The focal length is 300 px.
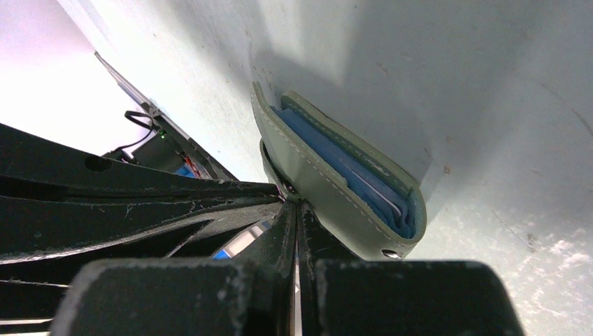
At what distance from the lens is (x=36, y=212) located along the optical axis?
9.7 centimetres

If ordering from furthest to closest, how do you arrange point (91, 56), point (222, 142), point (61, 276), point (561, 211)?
point (91, 56) > point (222, 142) > point (61, 276) > point (561, 211)

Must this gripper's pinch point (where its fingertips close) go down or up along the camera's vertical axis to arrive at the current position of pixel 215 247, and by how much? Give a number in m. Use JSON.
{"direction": "down", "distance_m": 0.023}

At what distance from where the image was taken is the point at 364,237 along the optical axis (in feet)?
0.323

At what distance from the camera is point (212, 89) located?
181 millimetres

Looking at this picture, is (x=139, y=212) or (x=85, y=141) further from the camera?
(x=85, y=141)

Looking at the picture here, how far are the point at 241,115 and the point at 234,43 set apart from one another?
0.190 ft

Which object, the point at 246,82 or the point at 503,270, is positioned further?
the point at 246,82

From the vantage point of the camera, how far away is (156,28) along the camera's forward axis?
0.182 meters

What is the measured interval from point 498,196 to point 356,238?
4.7 cm

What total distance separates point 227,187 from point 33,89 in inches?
25.30

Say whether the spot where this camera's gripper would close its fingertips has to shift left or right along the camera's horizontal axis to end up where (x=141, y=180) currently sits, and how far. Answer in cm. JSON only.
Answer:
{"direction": "left", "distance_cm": 6.5}

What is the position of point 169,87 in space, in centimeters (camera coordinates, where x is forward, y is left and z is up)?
(27.3, 11.8, 7.4)

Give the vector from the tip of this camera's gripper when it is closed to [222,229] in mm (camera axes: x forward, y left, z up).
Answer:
(-1, 37, -12)

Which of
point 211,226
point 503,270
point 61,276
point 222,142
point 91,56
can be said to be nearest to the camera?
point 503,270

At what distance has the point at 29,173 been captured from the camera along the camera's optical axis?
0.334 ft

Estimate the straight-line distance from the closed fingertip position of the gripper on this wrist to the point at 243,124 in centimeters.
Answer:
6.4

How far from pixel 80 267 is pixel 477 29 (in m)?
0.148

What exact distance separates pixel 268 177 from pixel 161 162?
1.116 ft

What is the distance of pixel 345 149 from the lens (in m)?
0.101

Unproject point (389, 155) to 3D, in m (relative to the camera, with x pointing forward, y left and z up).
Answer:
(0.092, -0.028, 0.004)

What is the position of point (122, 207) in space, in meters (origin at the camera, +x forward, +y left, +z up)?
(0.114, 0.068, -0.015)

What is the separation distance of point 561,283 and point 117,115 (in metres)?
0.803

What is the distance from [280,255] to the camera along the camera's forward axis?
0.259ft

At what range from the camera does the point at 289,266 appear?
7.3 cm

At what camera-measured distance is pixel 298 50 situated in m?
0.090

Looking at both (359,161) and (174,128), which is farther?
(174,128)
